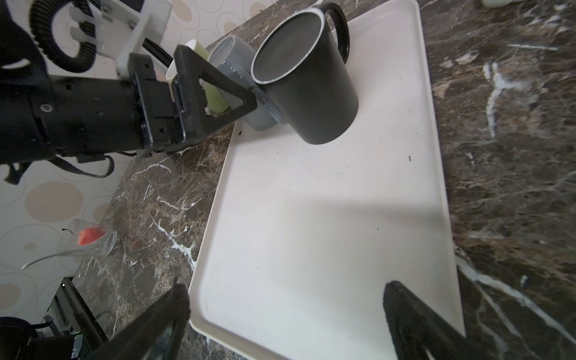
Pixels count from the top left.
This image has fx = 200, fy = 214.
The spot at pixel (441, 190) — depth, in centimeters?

14.8

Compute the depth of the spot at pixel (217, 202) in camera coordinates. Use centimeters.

30.1

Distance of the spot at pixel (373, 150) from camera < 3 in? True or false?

False.

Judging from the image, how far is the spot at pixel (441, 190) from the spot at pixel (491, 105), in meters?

0.085

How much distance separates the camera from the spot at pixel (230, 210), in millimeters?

285

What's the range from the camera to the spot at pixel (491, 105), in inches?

6.4

